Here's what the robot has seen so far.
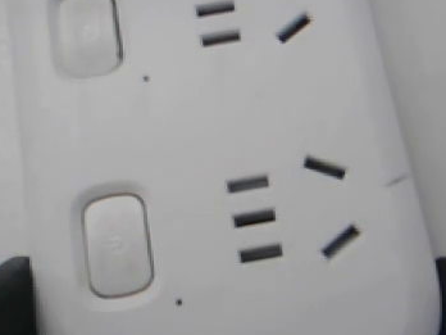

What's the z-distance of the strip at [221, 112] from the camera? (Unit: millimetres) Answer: About 127 millimeters.
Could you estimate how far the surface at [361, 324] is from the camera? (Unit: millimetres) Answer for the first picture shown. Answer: About 114 millimeters.
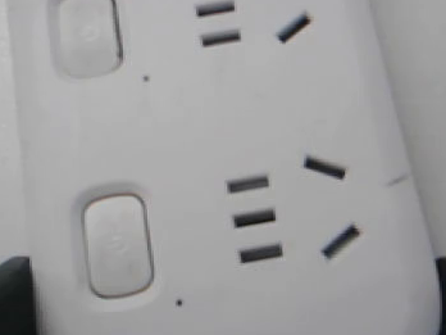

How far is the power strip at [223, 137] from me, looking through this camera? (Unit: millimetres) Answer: About 126 millimeters.
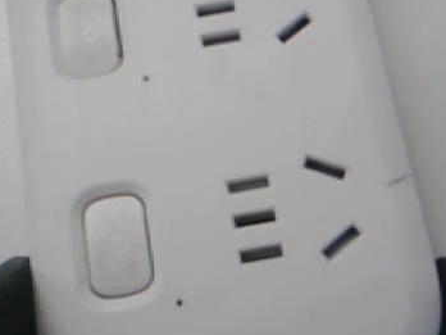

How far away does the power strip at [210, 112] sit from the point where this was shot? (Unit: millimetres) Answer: About 128 millimeters.
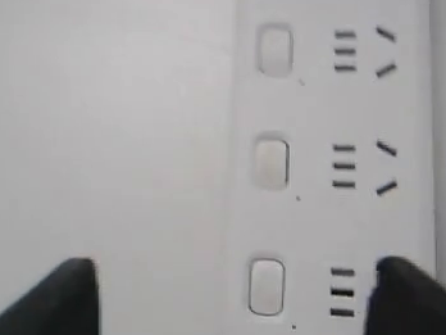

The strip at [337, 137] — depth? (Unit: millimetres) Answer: About 233 millimeters.
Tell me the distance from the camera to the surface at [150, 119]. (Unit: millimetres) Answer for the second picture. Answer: About 128 millimeters.
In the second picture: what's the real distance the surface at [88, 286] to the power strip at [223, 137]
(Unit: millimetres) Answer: About 39 millimeters.
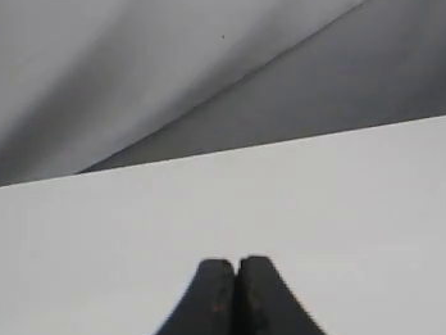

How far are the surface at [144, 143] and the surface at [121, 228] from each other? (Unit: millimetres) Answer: About 408 millimeters.
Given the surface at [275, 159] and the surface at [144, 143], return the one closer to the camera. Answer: The surface at [275, 159].
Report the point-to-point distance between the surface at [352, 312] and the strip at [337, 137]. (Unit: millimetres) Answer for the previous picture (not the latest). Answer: About 63 millimeters.
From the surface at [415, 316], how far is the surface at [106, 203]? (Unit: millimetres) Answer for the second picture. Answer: About 62 millimeters.
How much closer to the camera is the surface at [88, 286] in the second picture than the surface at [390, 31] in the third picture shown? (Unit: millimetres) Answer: 38 millimeters.
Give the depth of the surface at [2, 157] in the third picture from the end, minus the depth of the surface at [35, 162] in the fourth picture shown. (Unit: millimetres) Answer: -121 millimeters.
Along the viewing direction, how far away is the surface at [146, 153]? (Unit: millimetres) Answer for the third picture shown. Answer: About 126 millimeters.
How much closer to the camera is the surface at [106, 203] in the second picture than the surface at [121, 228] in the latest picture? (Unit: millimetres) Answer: 484 millimeters.
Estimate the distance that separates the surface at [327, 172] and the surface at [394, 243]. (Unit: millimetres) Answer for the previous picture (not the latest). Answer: About 34 millimeters.
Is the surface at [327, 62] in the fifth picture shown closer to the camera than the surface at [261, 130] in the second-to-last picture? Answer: No.
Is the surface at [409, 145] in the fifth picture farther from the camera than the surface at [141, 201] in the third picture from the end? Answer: Yes.
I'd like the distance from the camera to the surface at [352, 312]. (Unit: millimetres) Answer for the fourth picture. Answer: About 216 millimeters.
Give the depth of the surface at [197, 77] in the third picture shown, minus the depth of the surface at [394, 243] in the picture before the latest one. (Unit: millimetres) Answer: -91 millimeters.
